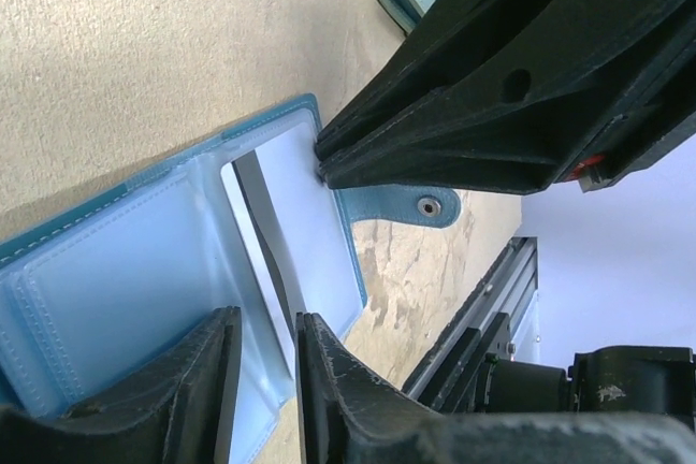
> Looking at the image, how far left or right of the fingertips is the wallet seen at (x=26, y=328)? Reply in plain English.
Just about 49 millimetres to the left.
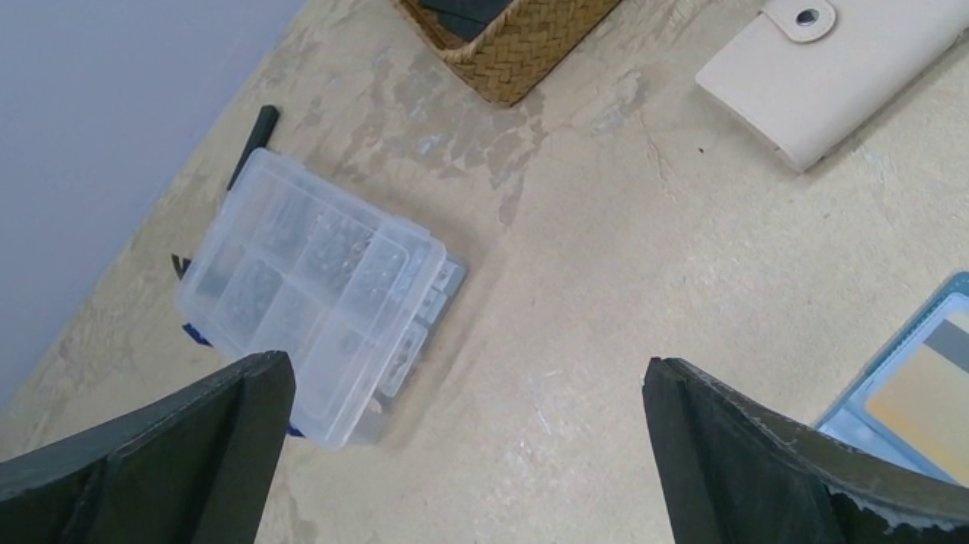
> Looking at the image, how far left or right of the fingertips is the card holder seen at (x=878, y=8)? Reply in plain English.
Just about 180 millimetres to the right.
